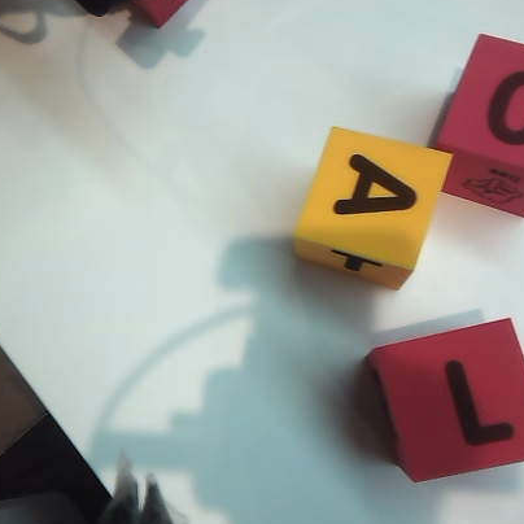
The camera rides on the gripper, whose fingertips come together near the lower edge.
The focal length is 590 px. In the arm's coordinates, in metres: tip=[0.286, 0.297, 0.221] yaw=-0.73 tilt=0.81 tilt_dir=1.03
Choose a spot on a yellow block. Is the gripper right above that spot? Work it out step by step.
Yellow block: pixel (376, 186)
Going straight down, the gripper lands at: (260, 444)
Gap right in the image: about 0.054 m
Gap up in the image: about 0.105 m
Image right, in the arm's axes = (cos(yaw), sin(yaw)) = (cos(-0.73), sin(-0.73)) = (0.745, -0.667)
Image up, in the arm's axes = (-sin(yaw), cos(yaw)) = (0.667, 0.745)
Move = gap right * image right + gap up * image up = 0.054 * (0.745, -0.667) + 0.105 * (0.667, 0.745) = (0.110, 0.042) m
Goal = tip + move = (0.286, 0.297) + (0.110, 0.042) = (0.396, 0.339) m
Distance to move = sqrt(0.110^2 + 0.042^2) = 0.118 m
Lined up (within 0.02 m)? 0.118 >= 0.02, so no
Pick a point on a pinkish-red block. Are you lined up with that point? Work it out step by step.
Pinkish-red block: pixel (520, 109)
Going straight down, the gripper lands at: (260, 444)
Gap right in the image: about 0.109 m
Gap up in the image: about 0.133 m
Image right, in the arm's axes = (cos(yaw), sin(yaw)) = (cos(-0.73), sin(-0.73)) = (0.745, -0.667)
Image up, in the arm's axes = (-sin(yaw), cos(yaw)) = (0.667, 0.745)
Move = gap right * image right + gap up * image up = 0.109 * (0.745, -0.667) + 0.133 * (0.667, 0.745) = (0.170, 0.026) m
Goal = tip + move = (0.286, 0.297) + (0.170, 0.026) = (0.456, 0.323) m
Distance to move = sqrt(0.170^2 + 0.026^2) = 0.172 m
Lined up (within 0.02 m)? 0.172 >= 0.02, so no
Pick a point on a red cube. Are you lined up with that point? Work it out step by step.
Red cube: pixel (160, 5)
Going straight down, the gripper lands at: (260, 444)
Gap right in the image: about -0.050 m
Gap up in the image: about 0.227 m
Image right, in the arm's axes = (cos(yaw), sin(yaw)) = (cos(-0.73), sin(-0.73)) = (0.745, -0.667)
Image up, in the arm's axes = (-sin(yaw), cos(yaw)) = (0.667, 0.745)
Move = gap right * image right + gap up * image up = -0.050 * (0.745, -0.667) + 0.227 * (0.667, 0.745) = (0.114, 0.202) m
Goal = tip + move = (0.286, 0.297) + (0.114, 0.202) = (0.400, 0.499) m
Distance to move = sqrt(0.114^2 + 0.202^2) = 0.232 m
Lined up (within 0.02 m)? 0.232 >= 0.02, so no
